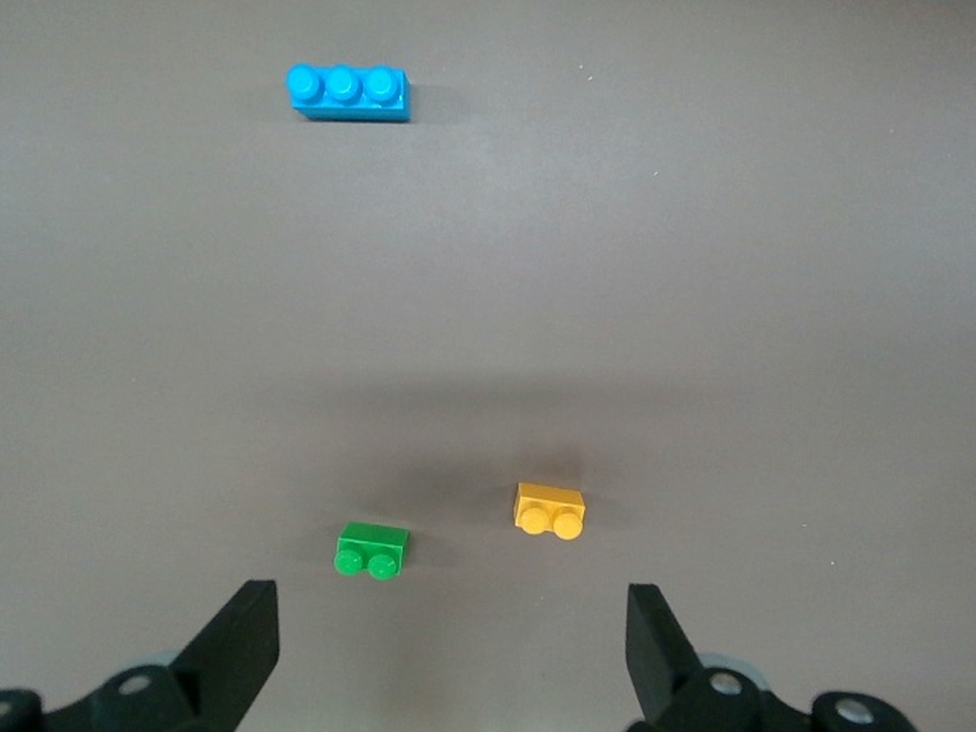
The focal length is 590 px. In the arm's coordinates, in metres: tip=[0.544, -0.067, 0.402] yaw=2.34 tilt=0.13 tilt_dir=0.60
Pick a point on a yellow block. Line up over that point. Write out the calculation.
Yellow block: at (549, 508)
Spot straight below the gripper: (490, 346)
Gap right in the picture ≈ 0.053 m
Gap up in the picture ≈ -0.150 m
Picture right, in the arm's axes = (cos(yaw), sin(yaw)) = (cos(2.34), sin(2.34)) = (-0.696, 0.718)
Picture up, in the arm's axes = (-sin(yaw), cos(yaw)) = (-0.718, -0.696)
Move = gap right × picture right + gap up × picture up = 0.053 × (-0.696, 0.718) + (-0.150) × (-0.718, -0.696) = (0.071, 0.142) m
New position = tip + move = (0.544, -0.067) + (0.071, 0.142) = (0.615, 0.075) m
Distance to move = √(0.071² + 0.142²) = 0.159 m
Lined up before the move (within 0.02 m)? 0.159 ≥ 0.02, so no
